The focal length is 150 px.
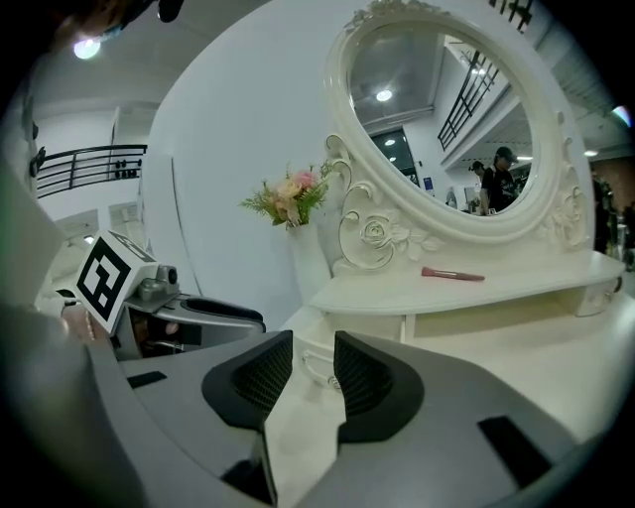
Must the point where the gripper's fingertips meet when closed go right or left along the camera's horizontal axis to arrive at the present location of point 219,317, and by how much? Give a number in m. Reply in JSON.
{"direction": "left", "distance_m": 0.079}

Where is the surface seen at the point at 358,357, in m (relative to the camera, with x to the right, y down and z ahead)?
(0.025, 0.058, 0.077)

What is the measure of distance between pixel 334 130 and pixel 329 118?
0.048 m

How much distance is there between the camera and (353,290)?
27.8cm

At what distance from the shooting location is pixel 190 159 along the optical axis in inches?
23.89

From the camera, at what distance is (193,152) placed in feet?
1.901

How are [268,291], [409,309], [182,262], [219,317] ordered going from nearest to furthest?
[219,317]
[409,309]
[268,291]
[182,262]

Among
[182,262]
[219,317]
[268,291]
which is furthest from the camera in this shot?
[182,262]

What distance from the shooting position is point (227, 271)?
655mm

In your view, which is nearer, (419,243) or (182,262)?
(419,243)

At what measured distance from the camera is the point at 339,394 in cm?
16.4

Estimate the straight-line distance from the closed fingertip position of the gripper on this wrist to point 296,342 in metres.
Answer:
0.120

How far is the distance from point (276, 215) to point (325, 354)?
26.5 centimetres

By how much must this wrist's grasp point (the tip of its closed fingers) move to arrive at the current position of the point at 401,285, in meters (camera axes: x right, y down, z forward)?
(0.162, -0.003, 0.143)

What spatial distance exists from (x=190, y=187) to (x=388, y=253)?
1.030 metres

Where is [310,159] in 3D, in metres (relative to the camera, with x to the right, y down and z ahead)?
(-0.015, -0.245, 0.333)

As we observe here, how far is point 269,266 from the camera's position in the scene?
0.502 meters

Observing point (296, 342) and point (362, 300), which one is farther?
point (362, 300)

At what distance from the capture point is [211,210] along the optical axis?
0.599 m

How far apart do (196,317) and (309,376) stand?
7.44 inches

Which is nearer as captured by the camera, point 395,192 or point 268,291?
point 395,192

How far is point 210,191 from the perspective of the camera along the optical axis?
1.869 feet

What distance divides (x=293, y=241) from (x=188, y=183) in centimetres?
87.0

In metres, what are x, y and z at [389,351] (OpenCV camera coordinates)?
(0.040, 0.051, 0.070)

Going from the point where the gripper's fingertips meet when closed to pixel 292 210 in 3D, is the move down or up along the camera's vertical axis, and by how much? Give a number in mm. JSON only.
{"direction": "up", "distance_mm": 143}

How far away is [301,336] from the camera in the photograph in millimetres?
205

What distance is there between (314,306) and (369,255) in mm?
161
